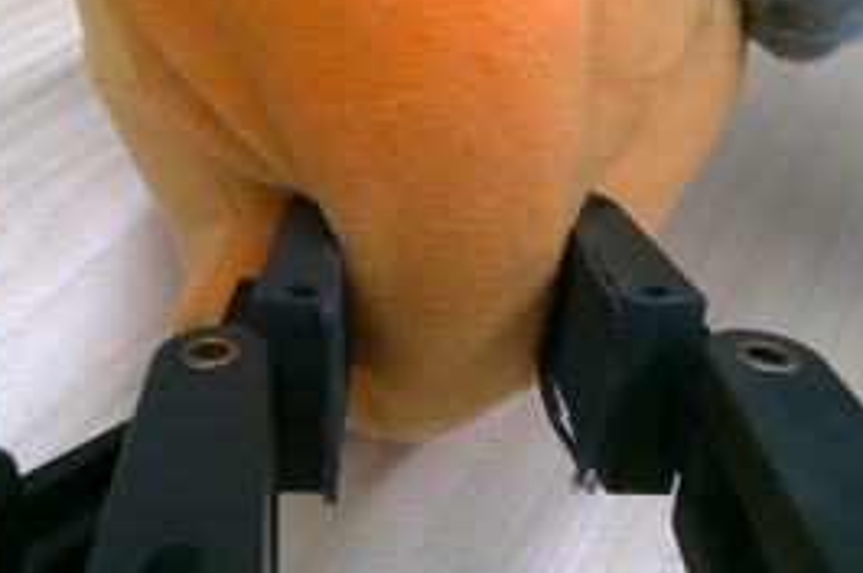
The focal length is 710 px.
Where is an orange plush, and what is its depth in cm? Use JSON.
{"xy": [411, 8], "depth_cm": 7.4}
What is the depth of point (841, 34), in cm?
13.8
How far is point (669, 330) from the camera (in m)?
0.074
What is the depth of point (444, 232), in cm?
8.3
